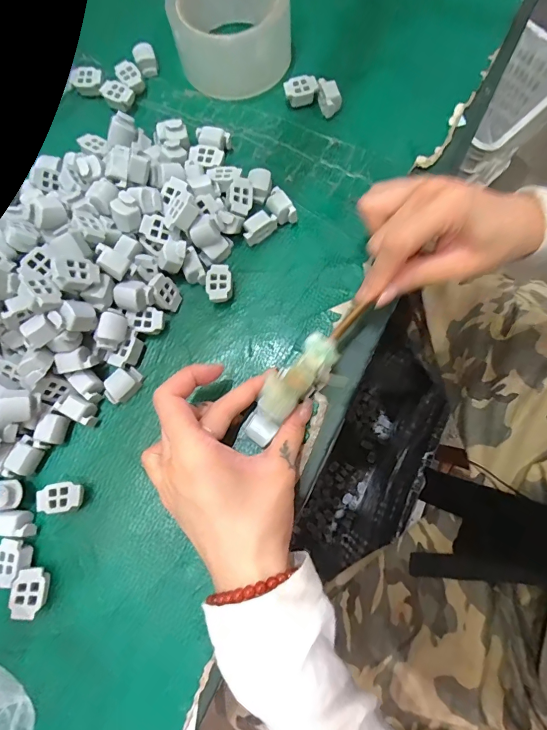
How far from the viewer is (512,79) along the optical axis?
1039 mm

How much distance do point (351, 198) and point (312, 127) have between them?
0.076m

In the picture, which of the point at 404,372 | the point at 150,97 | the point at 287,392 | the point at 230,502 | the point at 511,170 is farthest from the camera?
the point at 511,170

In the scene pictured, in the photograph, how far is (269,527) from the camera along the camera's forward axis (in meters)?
0.212

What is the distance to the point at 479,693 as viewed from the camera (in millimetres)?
361

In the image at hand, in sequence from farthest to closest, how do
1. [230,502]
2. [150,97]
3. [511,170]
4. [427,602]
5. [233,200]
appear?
[511,170] → [427,602] → [150,97] → [233,200] → [230,502]

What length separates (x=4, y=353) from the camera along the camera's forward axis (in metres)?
0.272

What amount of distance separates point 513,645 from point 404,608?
0.104 metres

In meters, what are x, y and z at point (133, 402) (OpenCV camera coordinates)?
(-0.099, 0.026, 0.282)

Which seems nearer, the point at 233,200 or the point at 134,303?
the point at 134,303

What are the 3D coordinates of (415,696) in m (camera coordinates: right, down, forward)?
(0.136, 0.319, 0.384)

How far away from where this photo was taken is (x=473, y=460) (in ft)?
1.519

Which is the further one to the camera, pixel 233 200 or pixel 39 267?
pixel 233 200

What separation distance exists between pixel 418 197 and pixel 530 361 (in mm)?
308

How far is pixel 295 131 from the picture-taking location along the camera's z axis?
1.084 ft

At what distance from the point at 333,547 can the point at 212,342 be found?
80.7cm

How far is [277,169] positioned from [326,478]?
806 millimetres

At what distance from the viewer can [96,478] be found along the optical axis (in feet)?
0.887

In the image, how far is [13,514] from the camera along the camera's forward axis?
0.251m

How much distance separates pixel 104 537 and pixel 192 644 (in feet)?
0.281

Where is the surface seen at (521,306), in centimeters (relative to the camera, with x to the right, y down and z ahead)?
(30.6, -7.2, 49.1)

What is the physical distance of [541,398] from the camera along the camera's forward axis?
0.437 m

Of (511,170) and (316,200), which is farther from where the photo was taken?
(511,170)
